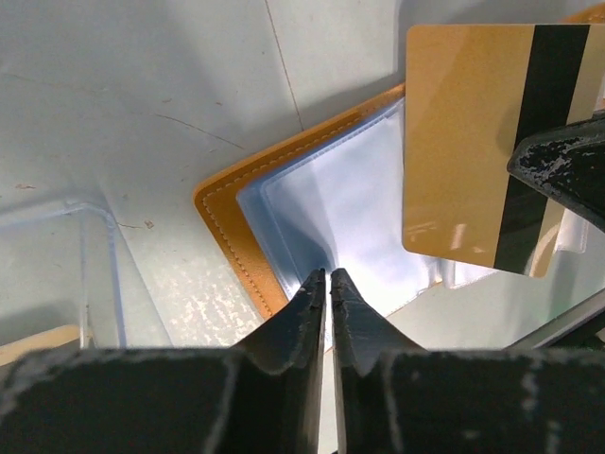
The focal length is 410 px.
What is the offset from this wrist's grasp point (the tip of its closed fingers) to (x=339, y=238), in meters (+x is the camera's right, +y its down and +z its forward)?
(0.005, -0.015, 0.001)

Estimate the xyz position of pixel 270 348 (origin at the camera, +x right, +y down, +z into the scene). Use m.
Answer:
(-0.006, 0.023, 0.078)

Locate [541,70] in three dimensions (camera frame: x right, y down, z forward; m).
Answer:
(0.067, -0.044, 0.110)

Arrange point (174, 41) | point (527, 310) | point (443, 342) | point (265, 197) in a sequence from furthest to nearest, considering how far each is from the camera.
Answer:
point (527, 310) > point (443, 342) > point (265, 197) > point (174, 41)

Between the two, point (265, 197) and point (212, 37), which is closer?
point (212, 37)

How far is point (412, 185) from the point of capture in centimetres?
14.6

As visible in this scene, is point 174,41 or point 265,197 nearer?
point 174,41

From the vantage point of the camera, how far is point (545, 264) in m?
0.139

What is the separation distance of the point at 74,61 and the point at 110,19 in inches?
0.50

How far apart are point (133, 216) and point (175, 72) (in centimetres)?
4.3

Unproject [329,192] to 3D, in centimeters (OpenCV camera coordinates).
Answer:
(0.9, -1.2, 13.9)

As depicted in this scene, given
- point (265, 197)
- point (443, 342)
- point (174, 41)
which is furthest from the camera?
point (443, 342)

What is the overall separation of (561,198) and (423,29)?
0.213ft

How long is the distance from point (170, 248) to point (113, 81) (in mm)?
51

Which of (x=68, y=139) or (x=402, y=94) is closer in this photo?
(x=68, y=139)

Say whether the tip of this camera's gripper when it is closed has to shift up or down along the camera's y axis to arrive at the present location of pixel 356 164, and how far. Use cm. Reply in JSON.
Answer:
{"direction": "up", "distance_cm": 4.1}

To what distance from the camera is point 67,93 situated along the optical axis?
10.0cm

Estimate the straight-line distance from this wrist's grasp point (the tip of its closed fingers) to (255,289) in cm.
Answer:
2.6

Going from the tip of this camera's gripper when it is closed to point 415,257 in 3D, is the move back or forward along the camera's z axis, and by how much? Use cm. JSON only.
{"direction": "forward", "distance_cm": 2.5}

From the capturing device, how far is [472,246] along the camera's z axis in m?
0.147

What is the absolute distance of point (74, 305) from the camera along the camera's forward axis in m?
0.128

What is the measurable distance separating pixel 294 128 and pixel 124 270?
0.069 meters

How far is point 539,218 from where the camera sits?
13.1 centimetres

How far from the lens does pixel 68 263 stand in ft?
0.396

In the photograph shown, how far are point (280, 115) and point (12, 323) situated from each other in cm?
9.9

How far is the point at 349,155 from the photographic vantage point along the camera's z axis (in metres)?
0.135

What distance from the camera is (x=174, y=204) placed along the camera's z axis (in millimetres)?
124
